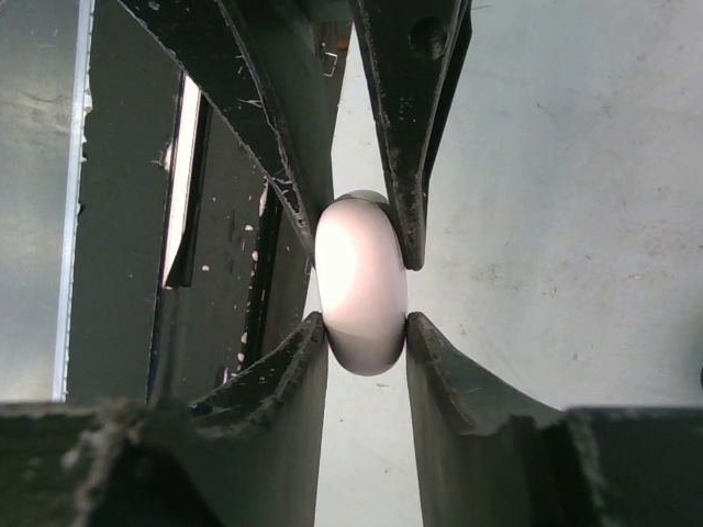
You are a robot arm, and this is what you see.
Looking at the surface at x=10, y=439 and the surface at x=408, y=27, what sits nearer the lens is the surface at x=10, y=439.
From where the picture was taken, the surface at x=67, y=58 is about 11.4 in away.
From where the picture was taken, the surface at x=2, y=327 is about 12.8 in away.
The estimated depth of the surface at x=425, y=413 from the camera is 3.6 in.
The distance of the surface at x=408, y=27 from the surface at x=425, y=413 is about 2.9 in.
